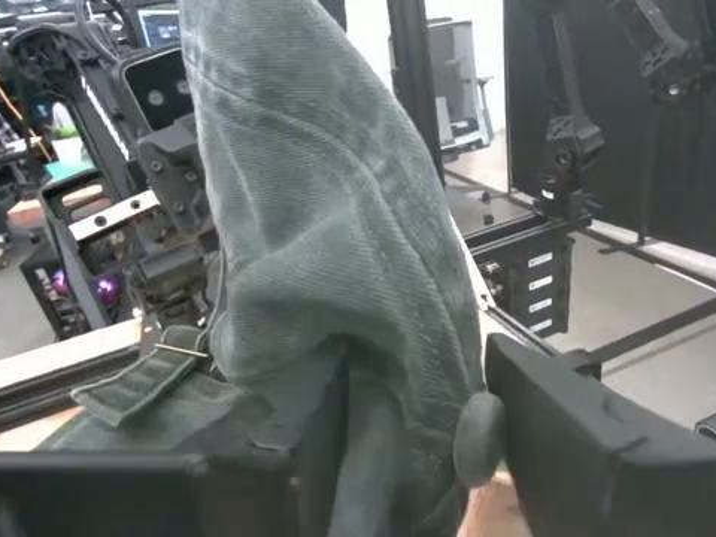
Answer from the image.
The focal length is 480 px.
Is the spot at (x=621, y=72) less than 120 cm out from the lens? no
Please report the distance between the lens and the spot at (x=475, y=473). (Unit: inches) ~3.8 in
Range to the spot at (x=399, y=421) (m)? ~0.107 m
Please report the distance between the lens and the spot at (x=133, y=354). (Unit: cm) ~64.3 cm
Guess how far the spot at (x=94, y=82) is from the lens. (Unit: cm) ~42.9 cm
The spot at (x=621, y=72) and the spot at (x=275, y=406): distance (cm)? ~251.0 cm
